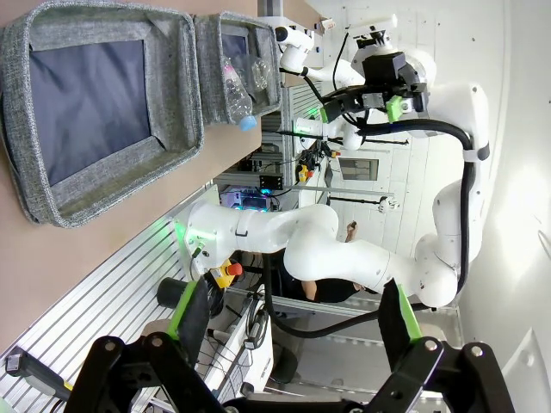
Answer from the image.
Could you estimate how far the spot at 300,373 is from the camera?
283.6 centimeters
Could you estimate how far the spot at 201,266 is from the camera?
87.6 centimeters
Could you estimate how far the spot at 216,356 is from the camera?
88.8 centimeters
